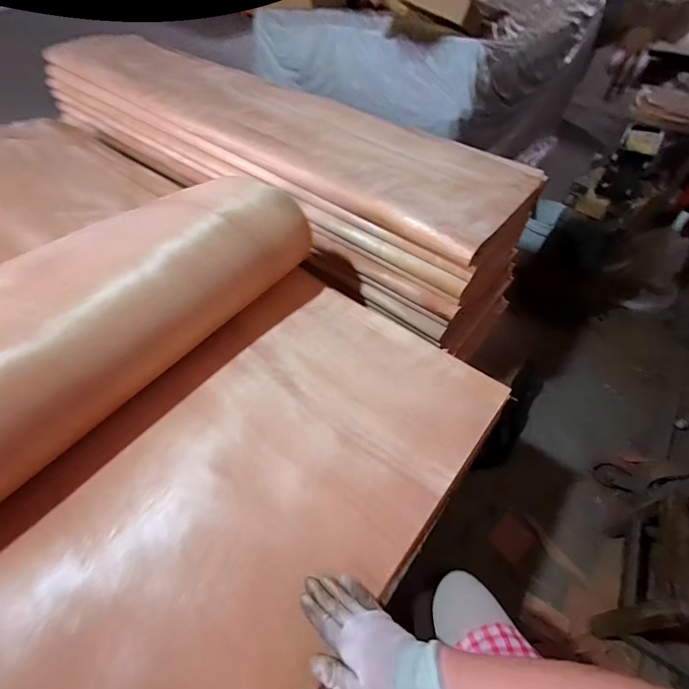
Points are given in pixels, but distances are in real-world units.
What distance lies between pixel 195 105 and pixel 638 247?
1.87 meters

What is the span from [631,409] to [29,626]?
1709mm

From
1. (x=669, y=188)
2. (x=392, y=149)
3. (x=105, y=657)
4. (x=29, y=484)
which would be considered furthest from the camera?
(x=669, y=188)

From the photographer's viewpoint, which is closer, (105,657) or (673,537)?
(105,657)

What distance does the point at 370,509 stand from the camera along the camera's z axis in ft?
1.80

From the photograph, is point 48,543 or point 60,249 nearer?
point 48,543

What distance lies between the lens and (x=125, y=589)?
0.46 meters

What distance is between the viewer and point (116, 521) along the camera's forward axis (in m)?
0.50

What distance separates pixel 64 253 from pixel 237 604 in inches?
23.22

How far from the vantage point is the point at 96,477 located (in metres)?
0.54

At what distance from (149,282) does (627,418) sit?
1.61 metres

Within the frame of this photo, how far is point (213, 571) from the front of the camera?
1.600 feet

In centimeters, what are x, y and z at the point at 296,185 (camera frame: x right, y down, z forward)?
(-12.9, -42.3, 95.9)

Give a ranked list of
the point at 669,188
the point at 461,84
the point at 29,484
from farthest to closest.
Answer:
the point at 669,188 > the point at 461,84 > the point at 29,484

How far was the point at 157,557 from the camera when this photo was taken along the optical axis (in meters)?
0.48

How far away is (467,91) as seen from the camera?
1.53m

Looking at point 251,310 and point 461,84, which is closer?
point 251,310

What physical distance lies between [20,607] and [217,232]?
0.59 metres

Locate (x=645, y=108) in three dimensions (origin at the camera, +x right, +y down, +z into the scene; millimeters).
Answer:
(1489, -1167, 1777)

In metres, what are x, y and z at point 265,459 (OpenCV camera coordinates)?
(-0.127, 0.186, 0.580)

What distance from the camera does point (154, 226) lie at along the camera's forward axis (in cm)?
66.0

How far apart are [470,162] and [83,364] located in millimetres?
1010

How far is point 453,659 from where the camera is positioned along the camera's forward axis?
1.238 ft
